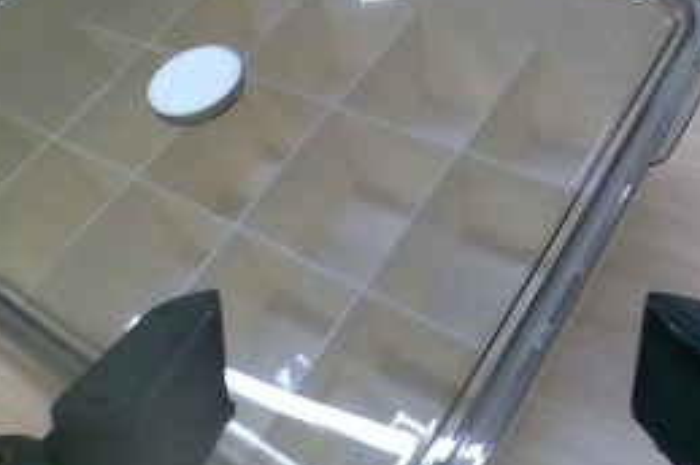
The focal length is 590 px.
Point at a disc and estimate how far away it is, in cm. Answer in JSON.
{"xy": [198, 79], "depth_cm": 20.3}
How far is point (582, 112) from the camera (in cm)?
24.2
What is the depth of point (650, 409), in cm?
9.3
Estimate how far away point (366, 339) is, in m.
0.201
